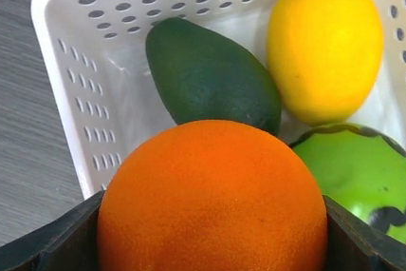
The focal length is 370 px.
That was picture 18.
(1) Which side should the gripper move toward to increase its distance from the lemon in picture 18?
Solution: Left.
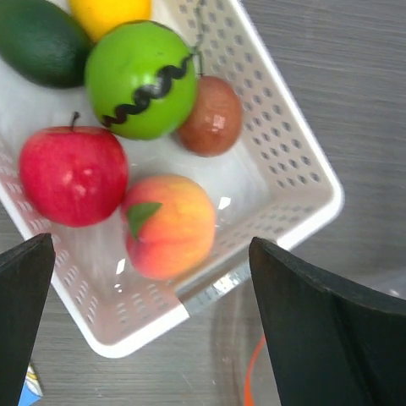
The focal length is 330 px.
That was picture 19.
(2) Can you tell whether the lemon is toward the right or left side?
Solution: Left.
